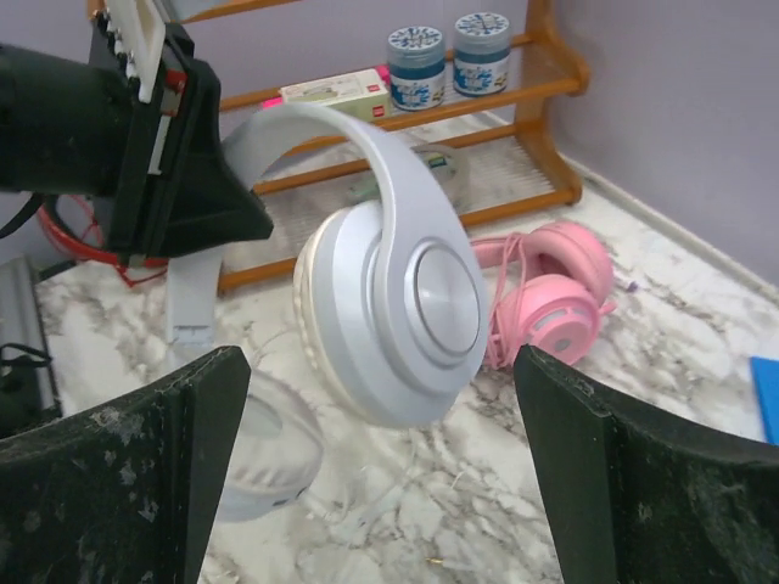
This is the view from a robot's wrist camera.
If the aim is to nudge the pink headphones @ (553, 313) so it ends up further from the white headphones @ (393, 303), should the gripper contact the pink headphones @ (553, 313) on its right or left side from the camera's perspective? left
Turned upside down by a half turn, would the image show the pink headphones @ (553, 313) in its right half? no
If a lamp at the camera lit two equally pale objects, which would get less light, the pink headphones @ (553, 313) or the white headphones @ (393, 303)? the pink headphones
